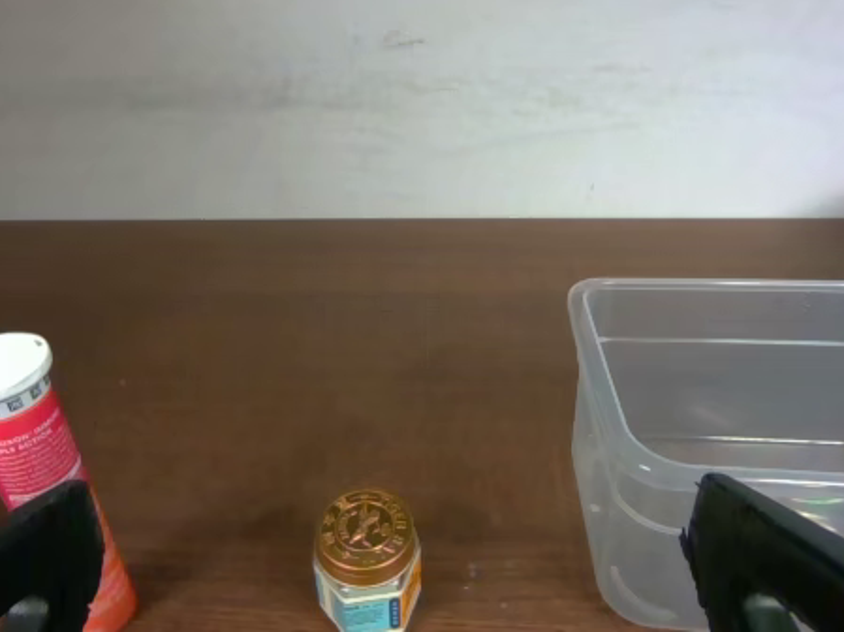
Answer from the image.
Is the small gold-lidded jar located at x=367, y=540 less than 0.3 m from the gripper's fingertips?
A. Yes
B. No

A.

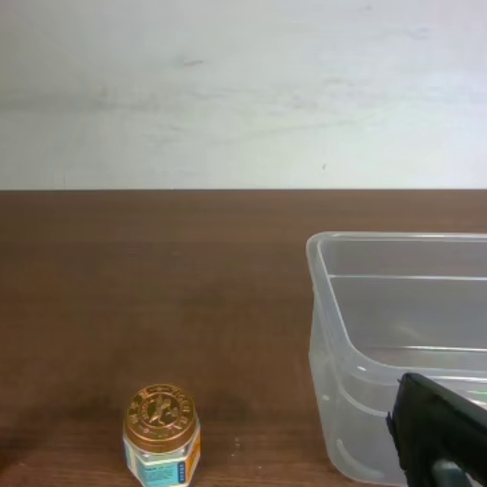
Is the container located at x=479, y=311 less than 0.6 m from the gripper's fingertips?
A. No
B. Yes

B.

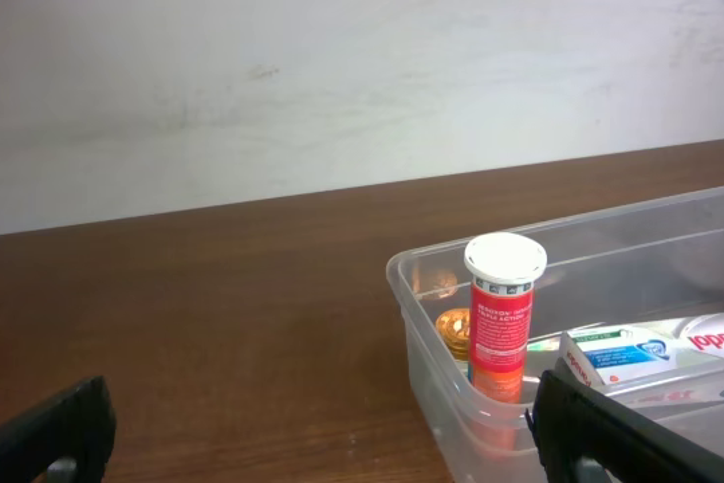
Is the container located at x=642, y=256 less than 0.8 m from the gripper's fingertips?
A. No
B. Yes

B.

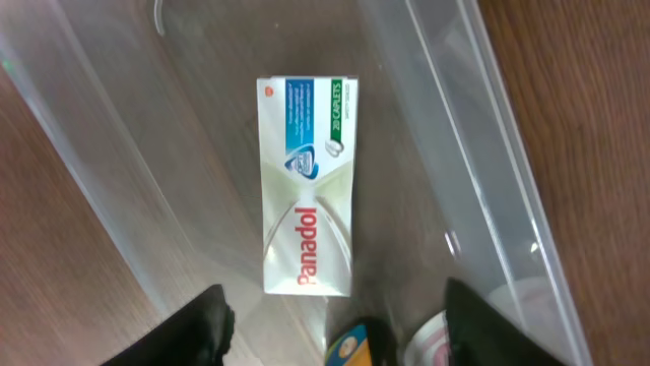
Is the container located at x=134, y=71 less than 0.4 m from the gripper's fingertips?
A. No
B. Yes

B.

